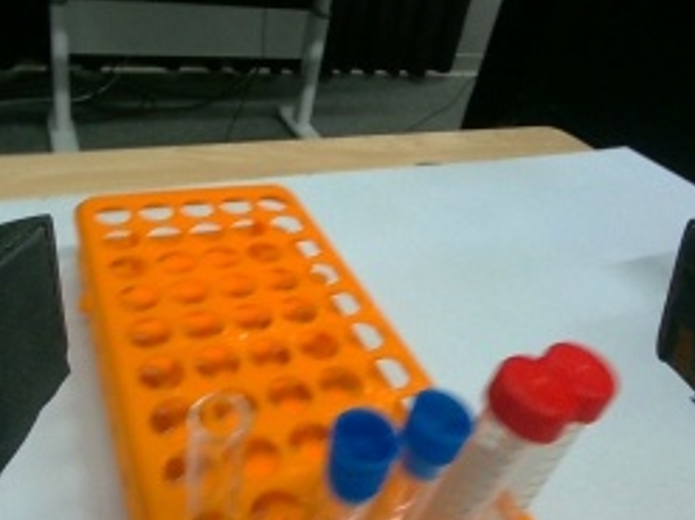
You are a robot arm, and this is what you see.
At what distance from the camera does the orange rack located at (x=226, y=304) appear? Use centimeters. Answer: 27.6 cm, roughly.
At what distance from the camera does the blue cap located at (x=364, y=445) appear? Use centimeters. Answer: 14.2 cm, roughly.
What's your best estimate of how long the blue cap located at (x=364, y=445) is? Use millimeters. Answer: close to 21 mm
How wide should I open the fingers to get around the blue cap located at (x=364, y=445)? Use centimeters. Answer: I'd put it at 1.4 cm.
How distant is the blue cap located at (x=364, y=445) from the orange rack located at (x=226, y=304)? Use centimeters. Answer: About 14.3 cm, straight-line.
